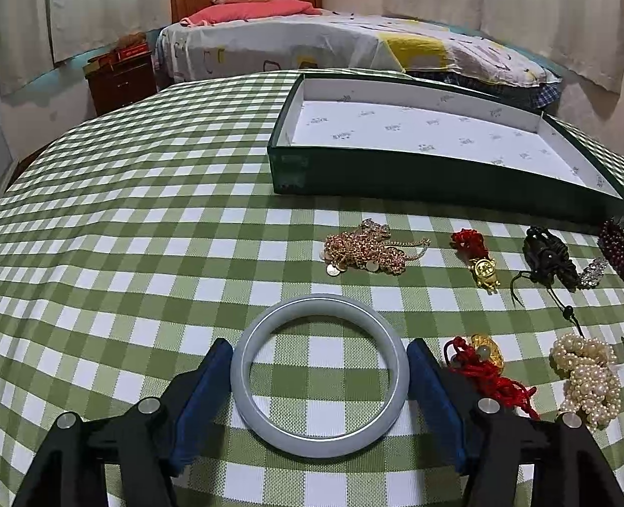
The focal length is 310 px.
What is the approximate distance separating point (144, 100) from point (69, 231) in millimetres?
330

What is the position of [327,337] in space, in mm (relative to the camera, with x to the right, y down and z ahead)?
(6, 35, 127)

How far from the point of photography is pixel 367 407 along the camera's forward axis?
10.5cm

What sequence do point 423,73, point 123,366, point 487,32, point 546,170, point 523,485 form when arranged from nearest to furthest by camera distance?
point 523,485 → point 123,366 → point 546,170 → point 423,73 → point 487,32

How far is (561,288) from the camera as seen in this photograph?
140 millimetres

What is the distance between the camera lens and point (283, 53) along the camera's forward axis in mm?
717

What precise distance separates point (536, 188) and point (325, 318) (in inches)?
6.72

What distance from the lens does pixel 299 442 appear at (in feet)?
0.297

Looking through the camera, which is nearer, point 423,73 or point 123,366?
point 123,366

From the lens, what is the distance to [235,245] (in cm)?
16.6

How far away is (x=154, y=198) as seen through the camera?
201 mm

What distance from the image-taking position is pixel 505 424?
0.195 feet

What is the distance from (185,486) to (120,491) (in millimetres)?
30

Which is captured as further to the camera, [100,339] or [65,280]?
[65,280]

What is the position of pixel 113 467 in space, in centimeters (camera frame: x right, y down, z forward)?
(-8.0, 8.3, 8.0)

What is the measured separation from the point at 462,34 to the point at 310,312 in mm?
1997

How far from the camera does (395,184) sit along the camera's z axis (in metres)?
0.184

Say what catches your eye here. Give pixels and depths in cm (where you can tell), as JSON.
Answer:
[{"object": "bed", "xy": [321, 45], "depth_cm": 60.6}, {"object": "gold chain", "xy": [371, 250]}, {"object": "pearl strand", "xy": [586, 375]}, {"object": "pale grey-green bangle", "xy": [321, 445]}]
